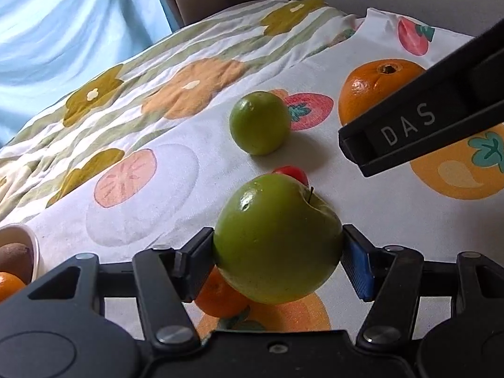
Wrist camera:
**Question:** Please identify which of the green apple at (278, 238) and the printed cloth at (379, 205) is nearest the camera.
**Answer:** The green apple, by the look of it.

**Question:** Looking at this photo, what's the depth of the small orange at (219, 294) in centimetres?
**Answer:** The small orange at (219, 294) sits about 18.0 centimetres away.

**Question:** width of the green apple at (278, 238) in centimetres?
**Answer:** roughly 4.9 centimetres

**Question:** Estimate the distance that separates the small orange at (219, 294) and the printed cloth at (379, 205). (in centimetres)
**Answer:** Roughly 11.6 centimetres.

